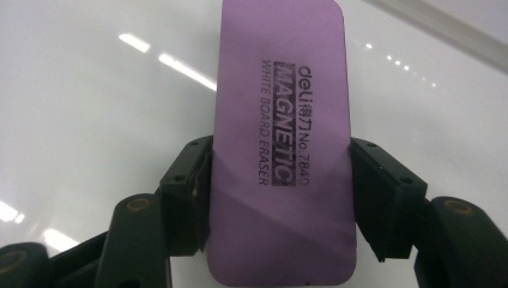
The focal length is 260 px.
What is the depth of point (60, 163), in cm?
11.0
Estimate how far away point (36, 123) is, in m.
0.112
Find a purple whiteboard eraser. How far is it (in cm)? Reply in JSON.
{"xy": [283, 239], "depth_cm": 7.7}
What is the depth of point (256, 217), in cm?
7.8
